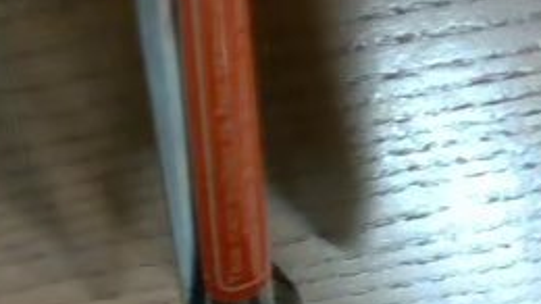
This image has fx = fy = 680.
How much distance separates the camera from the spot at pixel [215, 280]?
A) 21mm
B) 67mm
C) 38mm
B
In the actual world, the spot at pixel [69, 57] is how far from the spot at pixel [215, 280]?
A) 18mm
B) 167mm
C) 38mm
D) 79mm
C
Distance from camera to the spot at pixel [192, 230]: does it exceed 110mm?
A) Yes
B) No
B
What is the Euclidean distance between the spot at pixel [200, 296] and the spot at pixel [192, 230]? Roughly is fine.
8mm.
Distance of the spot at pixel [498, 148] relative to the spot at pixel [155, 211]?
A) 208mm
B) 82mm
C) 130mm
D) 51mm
D
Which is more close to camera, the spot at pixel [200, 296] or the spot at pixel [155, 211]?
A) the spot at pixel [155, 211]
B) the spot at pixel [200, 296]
B
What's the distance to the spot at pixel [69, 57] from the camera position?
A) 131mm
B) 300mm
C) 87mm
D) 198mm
C
